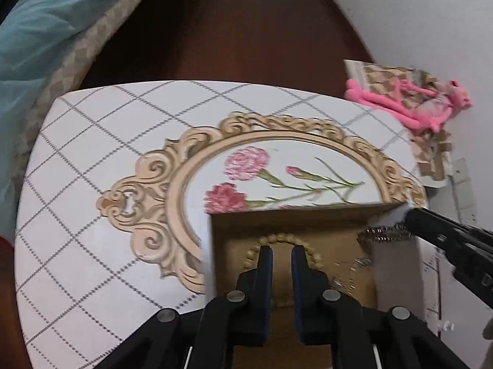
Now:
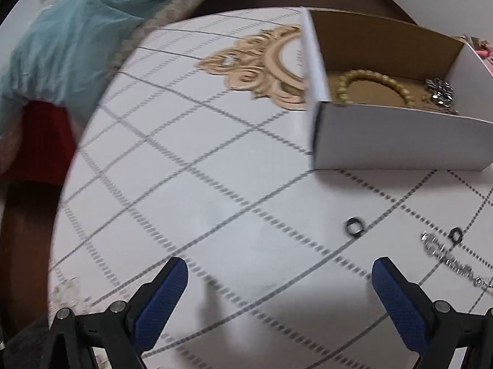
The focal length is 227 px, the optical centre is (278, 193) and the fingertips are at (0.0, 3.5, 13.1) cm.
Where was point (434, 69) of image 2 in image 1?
[359, 218]
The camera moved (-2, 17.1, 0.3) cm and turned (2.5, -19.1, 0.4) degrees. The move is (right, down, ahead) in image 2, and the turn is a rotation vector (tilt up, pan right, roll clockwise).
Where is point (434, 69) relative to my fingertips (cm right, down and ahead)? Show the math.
Match in image 1: (359, 218)
Lens distortion: too large to triangulate
Depth by eye ≈ 17.8 cm
Right of the camera ≈ 17.4 cm
Down from the camera ≈ -13.7 cm
From the fingertips = (right, down, depth) - fingertips = (17.4, -13.7, 17.8) - (0.0, 3.5, 13.1) = (17.4, -17.2, 4.7) cm
If I closed now, would that point be between the fingertips? no
